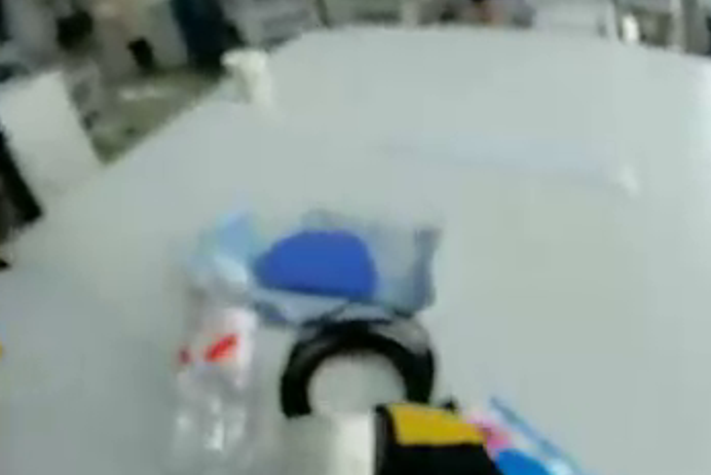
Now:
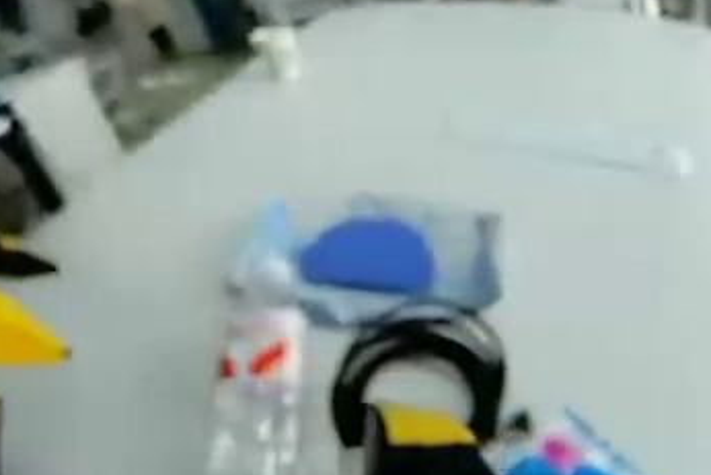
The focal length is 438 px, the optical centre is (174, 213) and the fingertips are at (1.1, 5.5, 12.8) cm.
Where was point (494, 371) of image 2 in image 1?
[425, 365]
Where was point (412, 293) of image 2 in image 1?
[354, 296]
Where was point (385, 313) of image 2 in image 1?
[328, 314]
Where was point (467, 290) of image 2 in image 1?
[404, 295]
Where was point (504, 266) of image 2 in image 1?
[439, 273]
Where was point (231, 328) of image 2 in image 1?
[192, 324]
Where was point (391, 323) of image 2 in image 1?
[333, 323]
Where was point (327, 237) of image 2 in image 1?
[281, 247]
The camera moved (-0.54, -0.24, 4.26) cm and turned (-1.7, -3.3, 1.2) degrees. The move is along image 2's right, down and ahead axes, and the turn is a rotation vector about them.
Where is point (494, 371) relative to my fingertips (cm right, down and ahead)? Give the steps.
Match in image 1: (425, 365)
Lens distortion: too large to triangulate
Depth by eye ≈ 19.5 cm
Right of the camera ≈ 18.9 cm
Down from the camera ≈ 9.3 cm
Offset = (right, down, depth) - fingertips = (18.9, 9.3, 19.5) - (1.1, 5.5, 12.8) = (17.8, 3.8, 6.7) cm
Would closing now pinch that exact spot? no
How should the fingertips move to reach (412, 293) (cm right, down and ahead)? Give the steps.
Match in image 1: (354, 296)
Lens distortion: too large to triangulate
Depth by eye ≈ 27.4 cm
Right of the camera ≈ 16.8 cm
Down from the camera ≈ 5.7 cm
Offset = (right, down, depth) - fingertips = (16.8, 5.7, 27.4) - (1.1, 5.5, 12.8) = (15.7, 0.2, 14.6) cm
Would closing now pinch that exact spot? no
